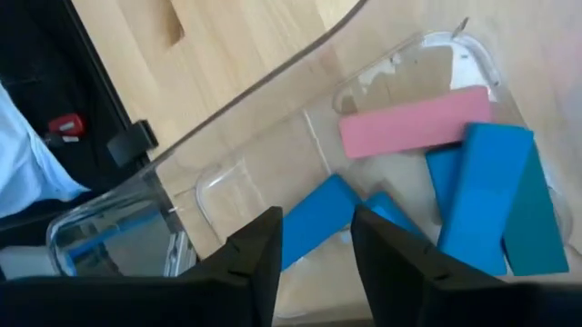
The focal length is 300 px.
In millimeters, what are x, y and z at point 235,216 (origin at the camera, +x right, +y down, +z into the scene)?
(-49, 43, 244)

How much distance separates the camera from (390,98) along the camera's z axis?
0.174 m

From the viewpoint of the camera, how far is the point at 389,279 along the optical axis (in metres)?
0.075

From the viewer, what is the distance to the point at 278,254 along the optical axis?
90 mm

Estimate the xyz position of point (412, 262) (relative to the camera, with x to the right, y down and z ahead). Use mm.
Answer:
(26, 22, 66)

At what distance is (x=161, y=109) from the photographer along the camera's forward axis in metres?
0.242

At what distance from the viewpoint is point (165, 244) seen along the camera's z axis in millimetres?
275

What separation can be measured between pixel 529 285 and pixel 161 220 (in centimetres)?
28.8

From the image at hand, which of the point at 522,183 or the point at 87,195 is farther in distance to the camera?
the point at 87,195

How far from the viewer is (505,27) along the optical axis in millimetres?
145

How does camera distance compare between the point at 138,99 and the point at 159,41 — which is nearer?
the point at 159,41

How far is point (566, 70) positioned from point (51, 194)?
2.610 ft

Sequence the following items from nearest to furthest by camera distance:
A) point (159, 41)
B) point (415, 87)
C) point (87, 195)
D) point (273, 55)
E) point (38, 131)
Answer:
point (415, 87) < point (273, 55) < point (159, 41) < point (38, 131) < point (87, 195)

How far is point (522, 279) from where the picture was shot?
0.170 metres

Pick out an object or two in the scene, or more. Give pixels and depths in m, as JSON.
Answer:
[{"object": "pink bar", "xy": [414, 123], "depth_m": 0.157}]

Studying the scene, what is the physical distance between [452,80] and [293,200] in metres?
0.127

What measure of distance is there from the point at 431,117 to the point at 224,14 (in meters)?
0.148

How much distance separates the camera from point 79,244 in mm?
177
